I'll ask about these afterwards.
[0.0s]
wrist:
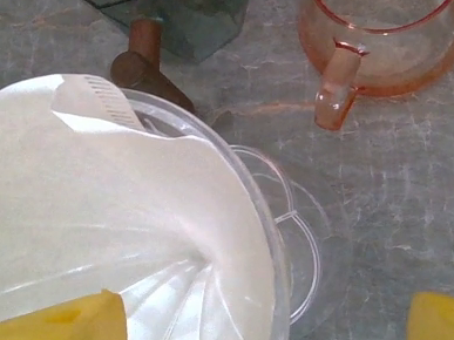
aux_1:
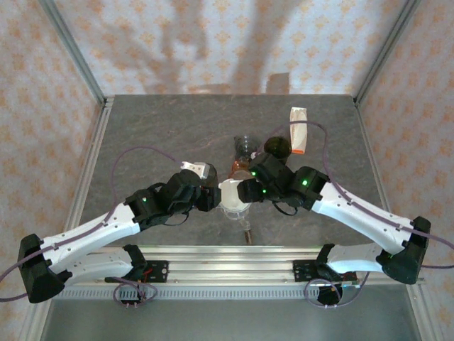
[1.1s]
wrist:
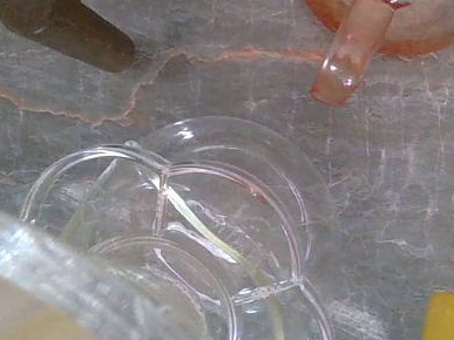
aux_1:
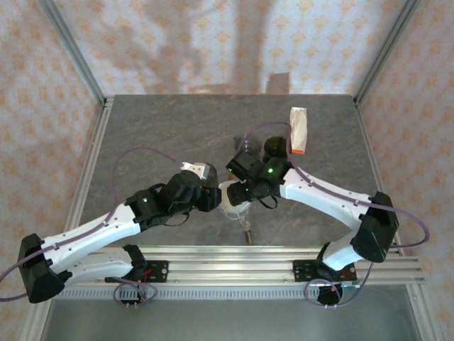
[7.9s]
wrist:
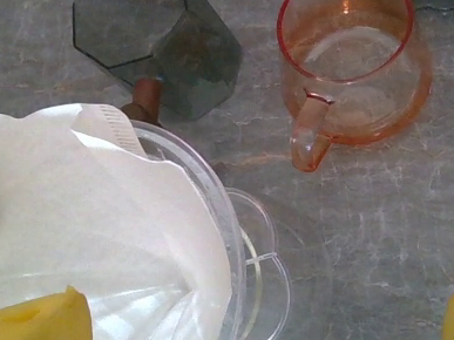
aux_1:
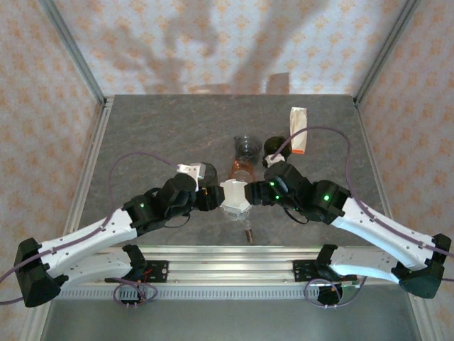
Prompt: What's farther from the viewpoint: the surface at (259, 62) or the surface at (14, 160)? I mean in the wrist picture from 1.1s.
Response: the surface at (14, 160)

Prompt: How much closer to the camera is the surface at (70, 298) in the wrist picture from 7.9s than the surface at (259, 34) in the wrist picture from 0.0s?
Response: 8.4 in

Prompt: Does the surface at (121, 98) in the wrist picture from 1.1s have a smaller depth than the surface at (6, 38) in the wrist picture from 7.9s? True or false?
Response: true

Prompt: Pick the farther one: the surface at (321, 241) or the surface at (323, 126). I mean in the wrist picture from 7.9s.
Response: the surface at (321, 241)

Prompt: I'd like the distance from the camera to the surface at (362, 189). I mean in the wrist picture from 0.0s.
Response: 11.0 in

